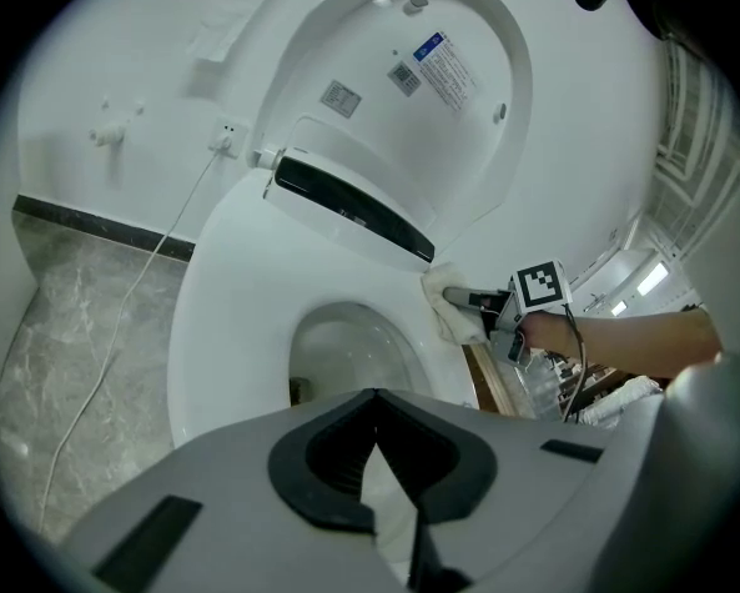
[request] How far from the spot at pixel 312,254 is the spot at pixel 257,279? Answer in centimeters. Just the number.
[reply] 7.3
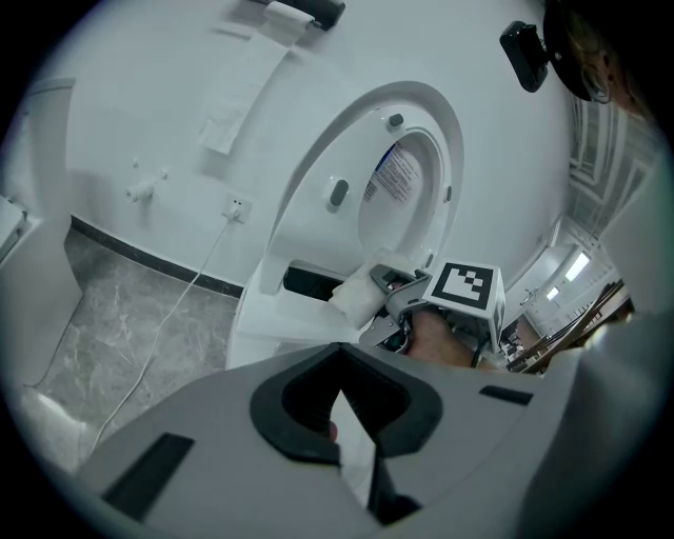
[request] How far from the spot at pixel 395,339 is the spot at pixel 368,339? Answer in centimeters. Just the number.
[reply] 3.1
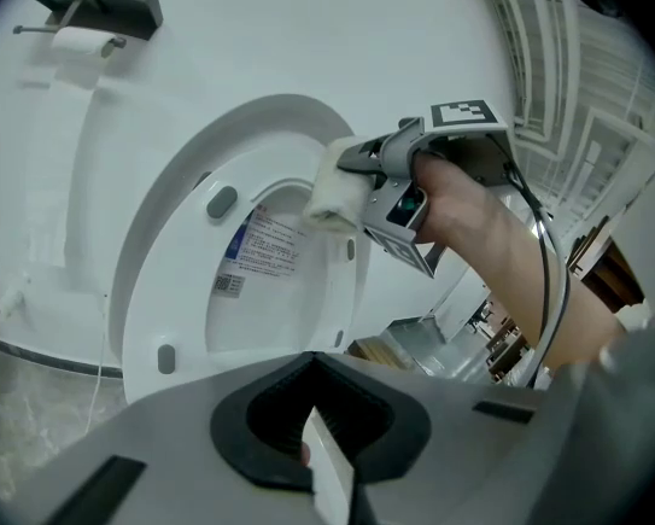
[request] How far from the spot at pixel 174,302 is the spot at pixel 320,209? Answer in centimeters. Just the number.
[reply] 18.5
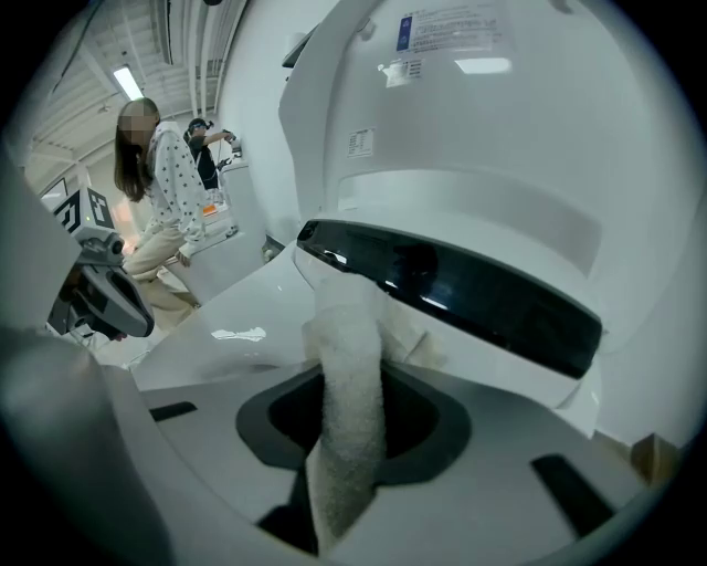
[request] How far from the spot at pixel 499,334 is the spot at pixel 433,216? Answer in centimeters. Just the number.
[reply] 12.2
